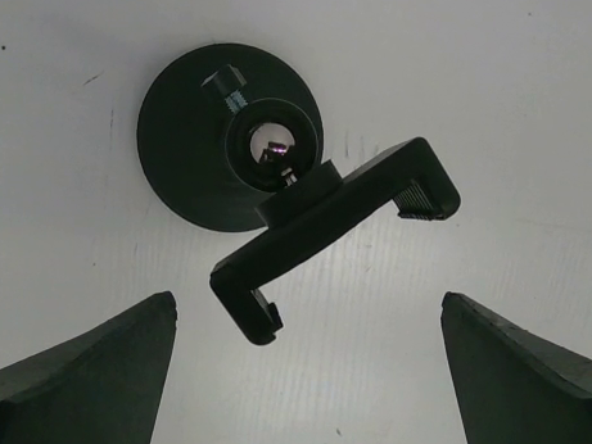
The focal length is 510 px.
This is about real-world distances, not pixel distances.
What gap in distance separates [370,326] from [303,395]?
0.226 ft

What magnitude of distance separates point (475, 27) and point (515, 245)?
15.9 centimetres

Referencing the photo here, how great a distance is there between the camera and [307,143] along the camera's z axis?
15.2 cm

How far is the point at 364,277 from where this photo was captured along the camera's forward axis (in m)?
0.352

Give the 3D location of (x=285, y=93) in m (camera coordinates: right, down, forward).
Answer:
(-0.006, -0.079, 0.316)

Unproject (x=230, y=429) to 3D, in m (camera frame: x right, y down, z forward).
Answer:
(-0.046, 0.145, 0.348)

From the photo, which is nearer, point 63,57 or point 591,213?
point 63,57

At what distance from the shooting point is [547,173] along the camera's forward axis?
1.213 ft

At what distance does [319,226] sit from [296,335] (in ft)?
0.727

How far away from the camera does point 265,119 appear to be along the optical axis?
15.0cm

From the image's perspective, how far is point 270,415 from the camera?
0.352 m

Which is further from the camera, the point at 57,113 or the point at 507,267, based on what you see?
the point at 507,267

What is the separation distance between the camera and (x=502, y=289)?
1.232 ft

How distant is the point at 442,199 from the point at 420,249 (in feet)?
0.723

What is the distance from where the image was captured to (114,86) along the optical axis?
0.305m

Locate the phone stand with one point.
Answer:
[221, 135]

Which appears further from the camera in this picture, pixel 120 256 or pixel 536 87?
pixel 536 87

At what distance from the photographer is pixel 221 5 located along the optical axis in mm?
310
